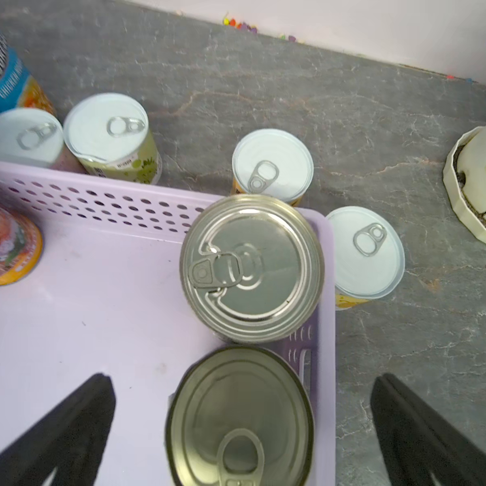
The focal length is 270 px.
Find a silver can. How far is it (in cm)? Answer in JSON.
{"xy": [239, 421], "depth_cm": 13.4}
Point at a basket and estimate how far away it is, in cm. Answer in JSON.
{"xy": [39, 336], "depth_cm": 23.7}
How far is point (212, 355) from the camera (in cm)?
14.4
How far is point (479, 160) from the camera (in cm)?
29.7
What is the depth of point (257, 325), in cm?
15.0
